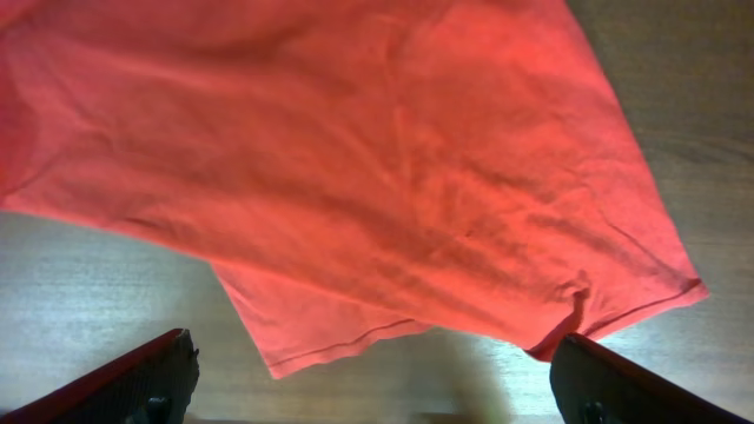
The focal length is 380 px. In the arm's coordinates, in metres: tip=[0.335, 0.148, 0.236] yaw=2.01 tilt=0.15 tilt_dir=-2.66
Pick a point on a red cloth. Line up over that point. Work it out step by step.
Red cloth: pixel (372, 148)
Where the gripper would land: (377, 172)
Gap right in the picture: about -0.004 m
Gap up in the picture: about 0.020 m
Picture right, in the arm's axes = (cos(yaw), sin(yaw)) = (cos(2.01), sin(2.01)) = (-0.425, 0.905)
Picture up, in the arm's axes = (-sin(yaw), cos(yaw)) = (-0.905, -0.425)
Move = gap right * picture right + gap up * picture up = -0.004 * (-0.425, 0.905) + 0.020 * (-0.905, -0.425) = (-0.016, -0.012) m
Target = tip + move = (0.335, 0.148) + (-0.016, -0.012) = (0.319, 0.136) m
Length of the move = sqrt((-0.016)^2 + (-0.012)^2) = 0.02000 m
Lined up already (within 0.02 m)? 0.02000 >= 0.02, so no
